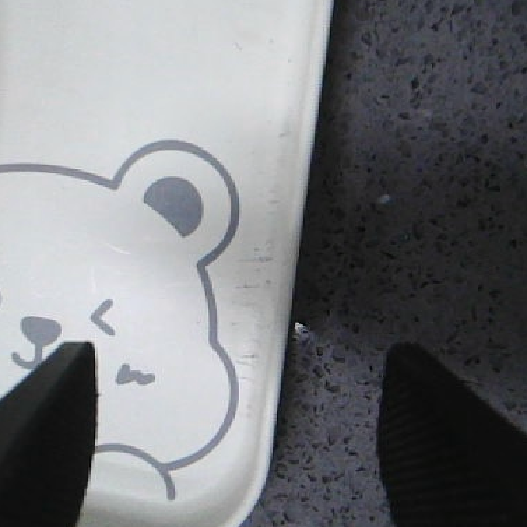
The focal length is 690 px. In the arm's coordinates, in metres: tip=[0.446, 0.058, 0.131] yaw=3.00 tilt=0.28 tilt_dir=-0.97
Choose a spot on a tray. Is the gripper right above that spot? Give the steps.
Tray: pixel (113, 65)
Where the gripper would land: (283, 298)
Offset right in the image: about -0.047 m
Offset up in the image: about 0.059 m
Image right, in the arm's axes = (cos(yaw), sin(yaw)) = (cos(3.00), sin(3.00)) = (-0.990, 0.141)
Image up, in the arm's axes = (-sin(yaw), cos(yaw)) = (-0.141, -0.990)
Move = offset right * image right + offset up * image up = -0.047 * (-0.990, 0.141) + 0.059 * (-0.141, -0.990) = (0.038, -0.065) m
New position = tip + move = (0.446, 0.058) + (0.038, -0.065) = (0.484, -0.007) m
Distance to move = sqrt(0.038^2 + (-0.065)^2) = 0.075 m
Lined up (within 0.02 m)? 0.075 >= 0.02, so no
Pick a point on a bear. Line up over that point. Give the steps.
Bear: pixel (11, 260)
Where the gripper would land: (283, 298)
Offset right in the image: about -0.078 m
Offset up in the image: about 0.004 m
Image right, in the arm's axes = (cos(yaw), sin(yaw)) = (cos(3.00), sin(3.00)) = (-0.990, 0.141)
Image up, in the arm's axes = (-sin(yaw), cos(yaw)) = (-0.141, -0.990)
Move = offset right * image right + offset up * image up = -0.078 * (-0.990, 0.141) + 0.004 * (-0.141, -0.990) = (0.077, -0.015) m
New position = tip + move = (0.446, 0.058) + (0.077, -0.015) = (0.523, 0.043) m
Distance to move = sqrt(0.077^2 + (-0.015)^2) = 0.078 m
Lined up before the move (within 0.02 m)? 0.078 >= 0.02, so no
